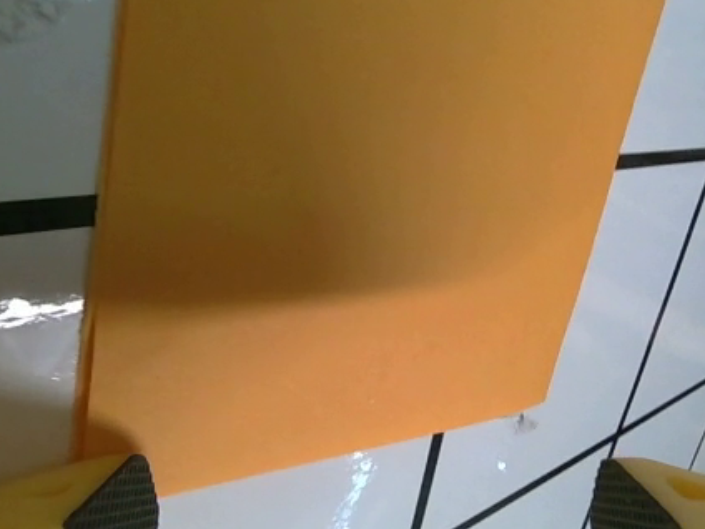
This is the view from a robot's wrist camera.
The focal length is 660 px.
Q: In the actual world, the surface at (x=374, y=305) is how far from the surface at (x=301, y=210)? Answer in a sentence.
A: They're about 0.027 meters apart.
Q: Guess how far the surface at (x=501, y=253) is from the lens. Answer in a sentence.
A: The depth is 0.135 meters.
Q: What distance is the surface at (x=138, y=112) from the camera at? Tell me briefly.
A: Maybe 0.077 meters.
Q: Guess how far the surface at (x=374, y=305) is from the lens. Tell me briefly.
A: Depth: 0.117 meters.
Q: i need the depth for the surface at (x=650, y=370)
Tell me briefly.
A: Approximately 0.222 meters.
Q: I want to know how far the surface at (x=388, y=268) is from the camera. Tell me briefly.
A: Looks like 0.115 meters.
